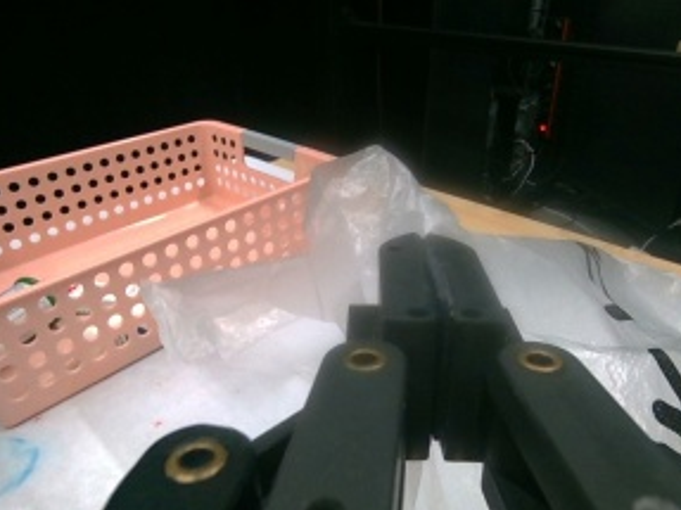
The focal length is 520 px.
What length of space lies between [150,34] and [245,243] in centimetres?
105.7

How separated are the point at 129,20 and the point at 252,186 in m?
0.890

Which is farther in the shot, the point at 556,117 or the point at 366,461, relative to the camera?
the point at 556,117

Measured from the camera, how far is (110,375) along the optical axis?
338 mm

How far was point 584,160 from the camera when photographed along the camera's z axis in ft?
6.198

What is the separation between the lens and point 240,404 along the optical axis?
306mm

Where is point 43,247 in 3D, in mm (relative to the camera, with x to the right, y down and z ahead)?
(-258, -6, 470)

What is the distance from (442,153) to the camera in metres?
1.596

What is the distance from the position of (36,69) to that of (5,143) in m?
0.159

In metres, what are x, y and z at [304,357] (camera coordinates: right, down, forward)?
(-0.022, 0.066, 0.336)

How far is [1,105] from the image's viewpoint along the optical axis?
1053mm

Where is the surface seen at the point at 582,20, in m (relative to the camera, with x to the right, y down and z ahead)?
(0.871, -0.845, 1.794)

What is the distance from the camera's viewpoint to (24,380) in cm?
29.7

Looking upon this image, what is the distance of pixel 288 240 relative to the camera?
404 mm

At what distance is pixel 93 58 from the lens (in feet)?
3.775

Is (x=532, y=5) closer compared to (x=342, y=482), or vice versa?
(x=342, y=482)

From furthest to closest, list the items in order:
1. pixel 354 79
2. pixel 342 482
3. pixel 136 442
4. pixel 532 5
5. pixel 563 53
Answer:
1. pixel 532 5
2. pixel 354 79
3. pixel 563 53
4. pixel 136 442
5. pixel 342 482

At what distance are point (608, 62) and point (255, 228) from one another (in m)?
0.868

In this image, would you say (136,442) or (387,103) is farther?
(387,103)

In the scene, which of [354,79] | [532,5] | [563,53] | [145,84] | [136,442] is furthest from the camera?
[532,5]

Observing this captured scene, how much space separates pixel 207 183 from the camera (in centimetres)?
56.8

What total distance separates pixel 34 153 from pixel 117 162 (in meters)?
0.775

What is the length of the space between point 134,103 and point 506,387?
52.88 inches
